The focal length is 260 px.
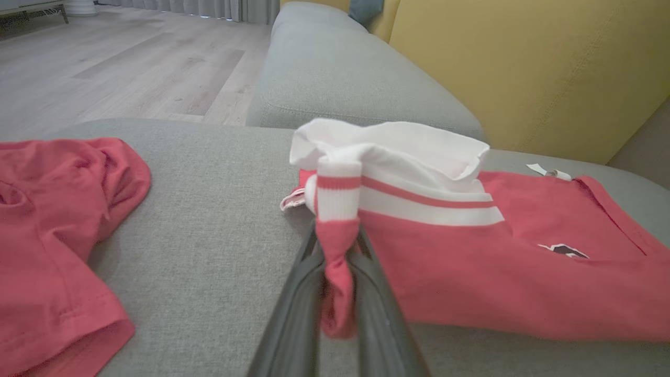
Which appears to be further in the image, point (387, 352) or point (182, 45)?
point (182, 45)

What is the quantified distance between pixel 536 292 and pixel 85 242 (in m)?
0.262

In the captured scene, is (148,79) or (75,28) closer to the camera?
(148,79)

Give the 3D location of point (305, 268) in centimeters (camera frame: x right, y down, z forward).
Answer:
(-0.9, 2.1, 7.8)

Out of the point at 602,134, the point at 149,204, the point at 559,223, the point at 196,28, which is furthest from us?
the point at 196,28

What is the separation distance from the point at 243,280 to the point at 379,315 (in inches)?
5.15

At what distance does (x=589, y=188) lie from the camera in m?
0.320

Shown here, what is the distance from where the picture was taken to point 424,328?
0.541 feet

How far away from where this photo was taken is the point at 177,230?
0.633 ft

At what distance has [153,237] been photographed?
0.185 metres

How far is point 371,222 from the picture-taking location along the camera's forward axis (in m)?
0.112

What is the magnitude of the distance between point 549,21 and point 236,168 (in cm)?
69.1

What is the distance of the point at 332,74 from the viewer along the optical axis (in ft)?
1.984

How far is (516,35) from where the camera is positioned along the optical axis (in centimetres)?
58.6

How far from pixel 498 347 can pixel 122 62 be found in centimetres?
206.4

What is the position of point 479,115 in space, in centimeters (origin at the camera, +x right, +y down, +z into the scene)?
(38.9, -22.8, 68.6)

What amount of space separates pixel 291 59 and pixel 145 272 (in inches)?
26.50

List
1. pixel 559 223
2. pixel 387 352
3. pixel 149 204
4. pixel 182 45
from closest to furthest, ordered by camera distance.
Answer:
pixel 387 352, pixel 149 204, pixel 559 223, pixel 182 45

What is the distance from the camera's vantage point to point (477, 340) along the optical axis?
164mm

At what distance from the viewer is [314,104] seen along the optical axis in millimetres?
517

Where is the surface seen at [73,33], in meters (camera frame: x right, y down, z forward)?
(-1.914, -1.214, 1.724)

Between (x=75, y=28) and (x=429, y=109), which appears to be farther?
(x=75, y=28)

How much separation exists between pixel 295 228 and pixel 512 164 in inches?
13.72
